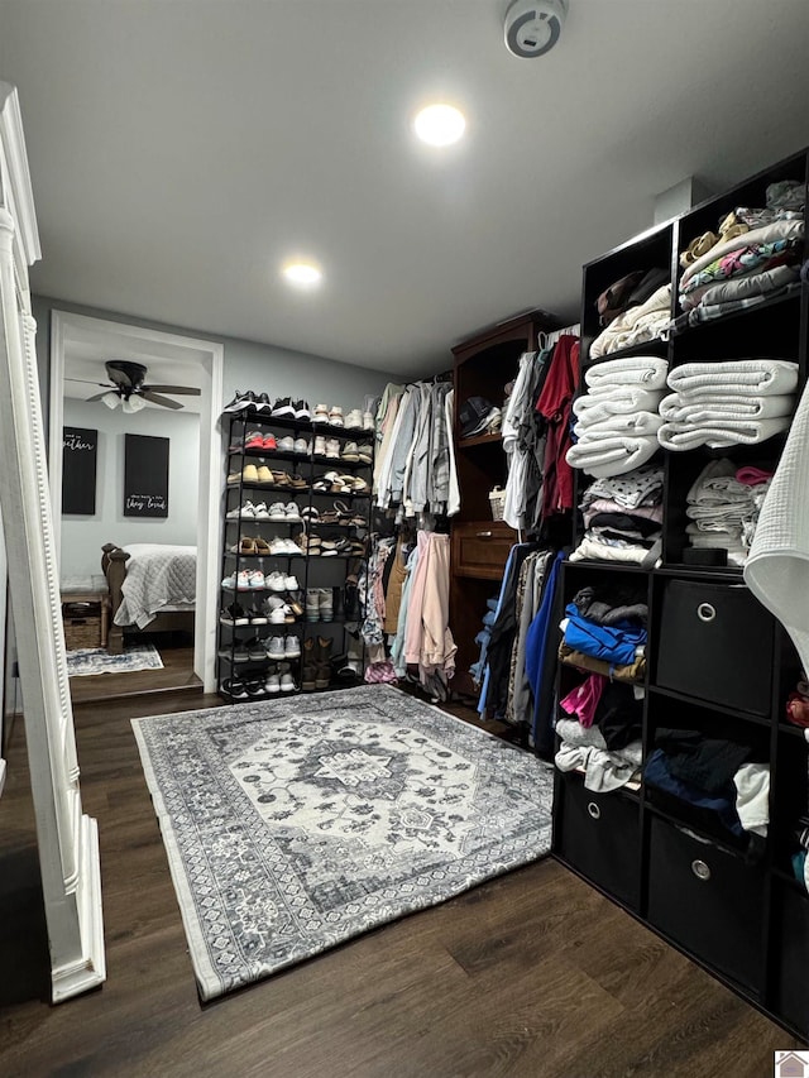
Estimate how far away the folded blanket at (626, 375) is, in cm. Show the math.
Edges: (585, 374), (668, 374)
Physical size ≈ 26.0 cm
Size in the image = 668 - 585 = 83 px
Focal length ≈ 540 px
Distance from the camera = focal length * physical size / size in the image = 540 * 26.0 / 83 = 169.2 cm
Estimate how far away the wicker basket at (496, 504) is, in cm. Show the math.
Edges: (497, 486), (494, 522)
Physical size ≈ 21.8 cm
Size in the image = sqrt((497 - 494)^2 + (522 - 486)^2) = 36 px
Distance from the camera = focal length * physical size / size in the image = 540 * 21.8 / 36 = 327.0 cm
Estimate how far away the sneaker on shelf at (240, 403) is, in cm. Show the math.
Edges: (224, 405), (254, 402)
Physical size ≈ 20.3 cm
Size in the image = sqrt((254 - 224)^2 + (405 - 402)^2) = 30 px
Distance from the camera = focal length * physical size / size in the image = 540 * 20.3 / 30 = 365.4 cm
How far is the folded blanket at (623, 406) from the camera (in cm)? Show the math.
Edges: (573, 409), (663, 394)
Physical size ≈ 29.1 cm
Size in the image = sqrt((663 - 573)^2 + (409 - 394)^2) = 91 px
Distance from the camera = focal length * physical size / size in the image = 540 * 29.1 / 91 = 172.7 cm
